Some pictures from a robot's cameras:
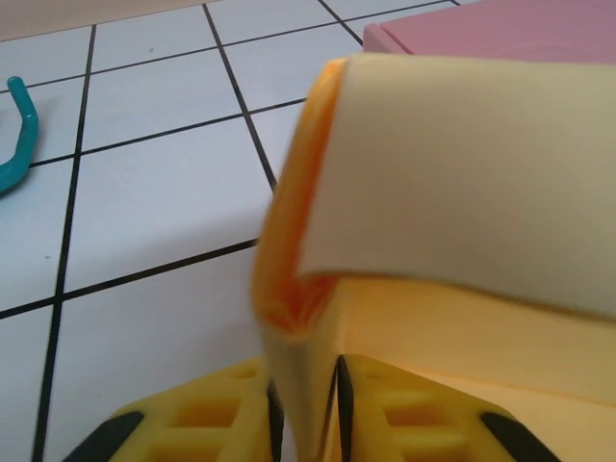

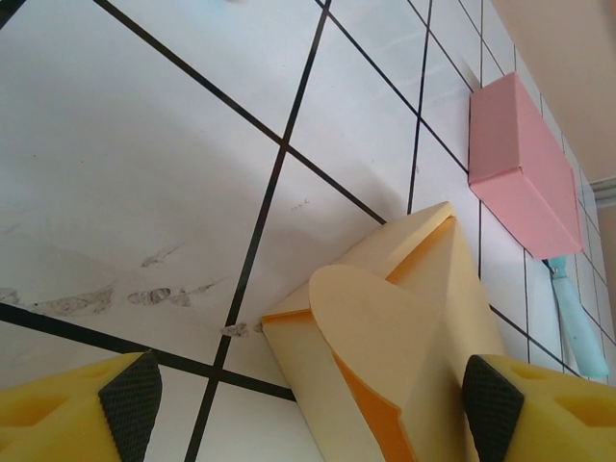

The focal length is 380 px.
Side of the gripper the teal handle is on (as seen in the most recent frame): right
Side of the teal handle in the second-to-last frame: left.
